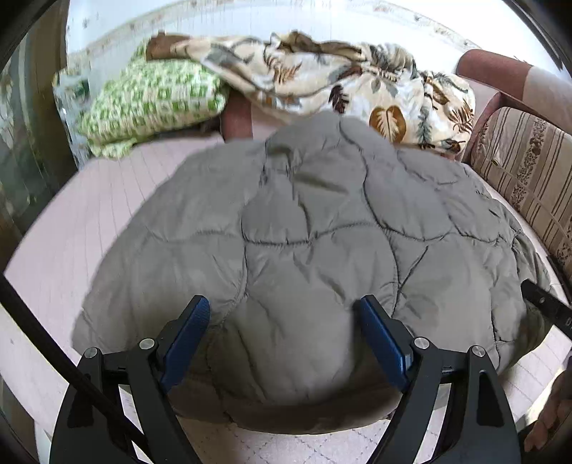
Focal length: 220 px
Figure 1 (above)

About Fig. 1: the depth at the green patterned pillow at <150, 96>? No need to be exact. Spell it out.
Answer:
Forty centimetres.
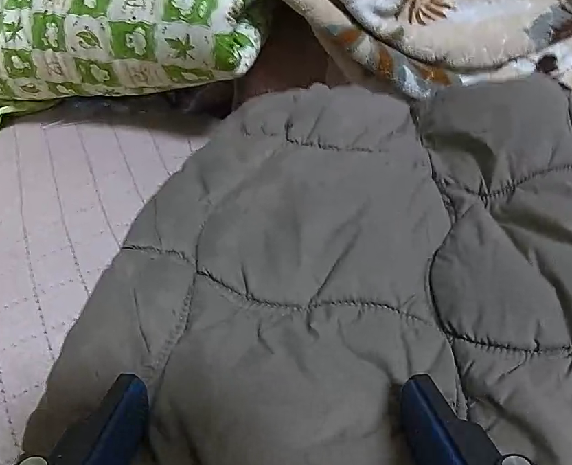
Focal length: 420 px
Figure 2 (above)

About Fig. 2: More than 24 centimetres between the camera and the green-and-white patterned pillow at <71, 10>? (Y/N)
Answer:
Y.
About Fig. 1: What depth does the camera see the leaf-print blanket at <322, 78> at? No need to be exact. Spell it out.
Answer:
Forty-seven centimetres.
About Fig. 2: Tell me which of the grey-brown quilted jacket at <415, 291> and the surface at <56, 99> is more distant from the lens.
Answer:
The surface at <56, 99>.
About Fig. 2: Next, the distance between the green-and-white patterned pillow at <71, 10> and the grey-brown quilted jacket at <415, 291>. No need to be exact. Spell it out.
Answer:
Thirty-seven centimetres.
